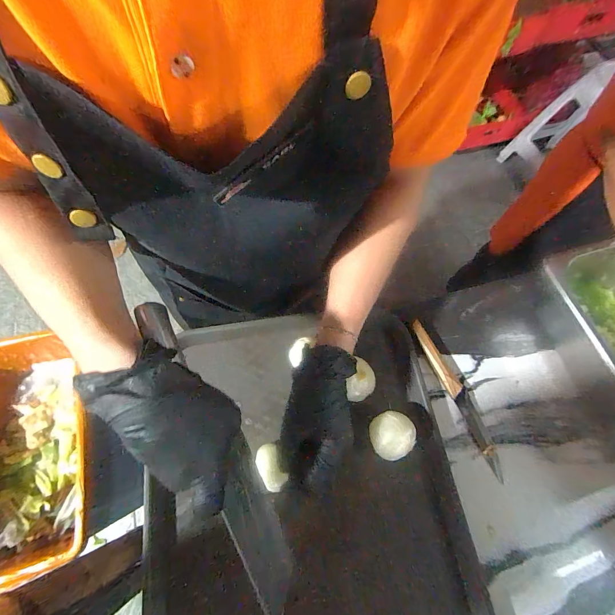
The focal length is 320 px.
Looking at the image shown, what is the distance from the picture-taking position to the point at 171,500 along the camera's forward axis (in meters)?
0.364

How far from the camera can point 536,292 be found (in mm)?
497

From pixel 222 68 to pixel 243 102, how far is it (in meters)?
0.021

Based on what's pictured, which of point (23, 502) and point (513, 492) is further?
point (23, 502)

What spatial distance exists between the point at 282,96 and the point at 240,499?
0.406 m

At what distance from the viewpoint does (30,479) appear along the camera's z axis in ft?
2.414

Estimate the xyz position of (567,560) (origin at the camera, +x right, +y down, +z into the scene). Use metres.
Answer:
(0.296, 0.288, 0.367)

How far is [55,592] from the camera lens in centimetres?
58.7

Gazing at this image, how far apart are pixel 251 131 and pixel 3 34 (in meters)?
0.116

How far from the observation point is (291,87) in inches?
7.03

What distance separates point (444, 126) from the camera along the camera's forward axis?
0.270 metres

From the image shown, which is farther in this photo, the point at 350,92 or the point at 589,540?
the point at 589,540

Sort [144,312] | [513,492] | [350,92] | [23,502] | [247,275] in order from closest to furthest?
[350,92] < [144,312] < [247,275] < [513,492] < [23,502]

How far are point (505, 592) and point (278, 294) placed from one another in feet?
1.349

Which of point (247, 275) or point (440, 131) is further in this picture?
point (247, 275)

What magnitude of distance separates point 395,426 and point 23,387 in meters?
0.889

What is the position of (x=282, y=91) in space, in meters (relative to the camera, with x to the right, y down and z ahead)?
(-0.014, -0.121, 0.180)

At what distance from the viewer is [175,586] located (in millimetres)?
331

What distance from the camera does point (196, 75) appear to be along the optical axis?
163mm

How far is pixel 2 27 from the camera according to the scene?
0.138 m

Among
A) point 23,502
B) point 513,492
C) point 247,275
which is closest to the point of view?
point 247,275

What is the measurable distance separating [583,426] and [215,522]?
478 mm

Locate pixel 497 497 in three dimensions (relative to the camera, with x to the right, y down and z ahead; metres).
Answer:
(0.227, 0.227, 0.385)
